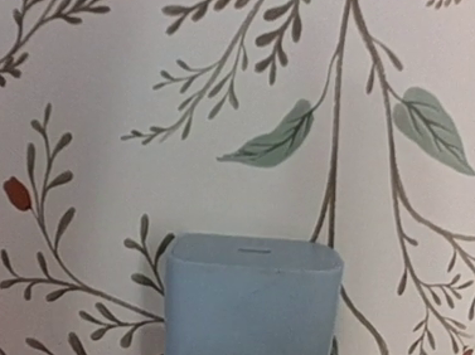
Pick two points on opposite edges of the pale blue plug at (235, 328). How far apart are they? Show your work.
True size ≈ 3.9 cm
Endpoints: (164, 323), (333, 335)
Apparent size = √((333 - 164)² + (335 - 323)²) = 169 px
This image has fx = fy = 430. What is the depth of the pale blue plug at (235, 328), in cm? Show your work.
Distance from the camera = focal length · true size / apparent size = 430 · 3.9 / 169 = 9.9 cm
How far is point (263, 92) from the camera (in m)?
0.11
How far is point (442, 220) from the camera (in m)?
0.12
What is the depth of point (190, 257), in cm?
9.4
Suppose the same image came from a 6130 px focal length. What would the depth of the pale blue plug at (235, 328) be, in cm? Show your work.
Distance from the camera = focal length · true size / apparent size = 6130 · 3.9 / 169 = 141.5 cm
